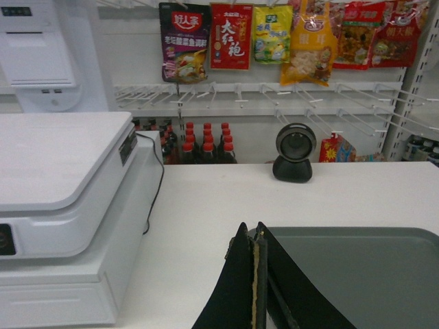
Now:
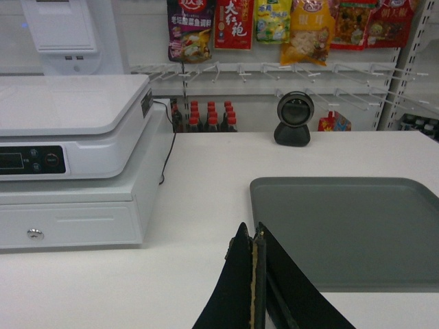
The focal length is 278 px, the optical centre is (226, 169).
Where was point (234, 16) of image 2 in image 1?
[231, 36]
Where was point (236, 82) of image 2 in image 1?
[234, 103]
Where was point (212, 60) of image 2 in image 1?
[209, 80]
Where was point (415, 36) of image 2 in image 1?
[422, 55]
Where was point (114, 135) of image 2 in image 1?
[77, 206]
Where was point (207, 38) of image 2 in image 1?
[202, 58]
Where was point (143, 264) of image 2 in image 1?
out of view
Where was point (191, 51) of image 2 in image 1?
[185, 72]
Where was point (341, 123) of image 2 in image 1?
[345, 148]
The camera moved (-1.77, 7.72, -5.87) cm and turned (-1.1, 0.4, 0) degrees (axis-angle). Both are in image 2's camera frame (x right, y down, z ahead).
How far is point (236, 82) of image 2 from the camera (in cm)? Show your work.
Match in image 1: (234, 103)
Lens distortion: small
With the camera's turn undone = (234, 103) rotated by (1.1, -0.4, 0) degrees = (232, 97)
Disparity in y = 97 - 82 = 15 px
Pixels from centre = 97 - 169 = -72 px
Depth = (focal length * move down - pixels from centre * move ahead) / disparity = (278 * 7.72 - (-72) * (-5.87)) / 15 = (2146.16 - 422.64) / 15 = 1723.52 / 15 = 114.9 cm
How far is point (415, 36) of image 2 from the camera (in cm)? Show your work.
Match in image 1: (422, 55)
Lens distortion: small
With the camera's turn undone = (422, 55) rotated by (1.1, -0.4, 0) degrees = (421, 49)
Disparity in y = 49 - 36 = 13 px
Pixels from centre = 49 - 169 = -120 px
Depth = (focal length * move down - pixels from centre * move ahead) / disparity = (278 * 7.72 - (-120) * (-5.87)) / 13 = (2146.16 - 704.4) / 13 = 1441.76 / 13 = 110.9 cm
